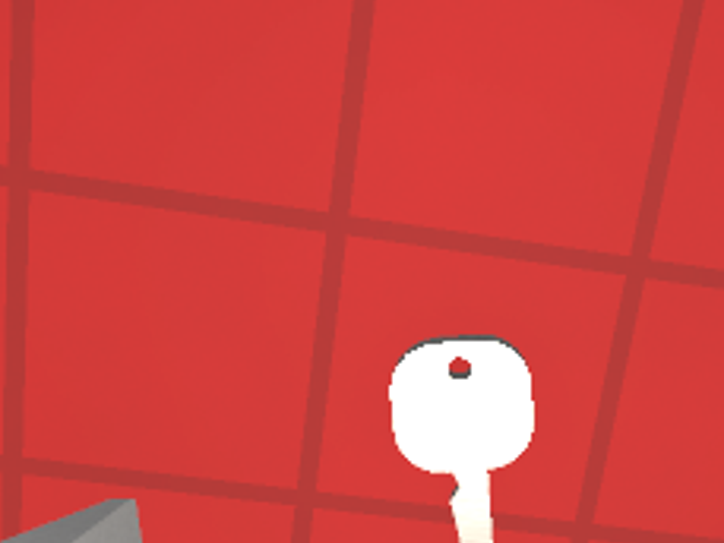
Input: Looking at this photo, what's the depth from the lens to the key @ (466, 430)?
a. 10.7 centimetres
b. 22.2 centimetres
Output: a
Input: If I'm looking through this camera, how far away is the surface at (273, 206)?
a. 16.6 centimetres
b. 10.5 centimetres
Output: b
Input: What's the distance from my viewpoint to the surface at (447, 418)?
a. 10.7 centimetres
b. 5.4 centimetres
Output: a
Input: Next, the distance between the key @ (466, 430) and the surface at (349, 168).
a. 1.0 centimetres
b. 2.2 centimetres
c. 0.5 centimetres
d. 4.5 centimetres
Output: d
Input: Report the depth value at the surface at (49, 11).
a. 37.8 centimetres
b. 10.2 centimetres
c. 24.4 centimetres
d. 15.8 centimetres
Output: b
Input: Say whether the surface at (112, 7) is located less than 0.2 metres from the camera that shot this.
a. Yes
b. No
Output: a
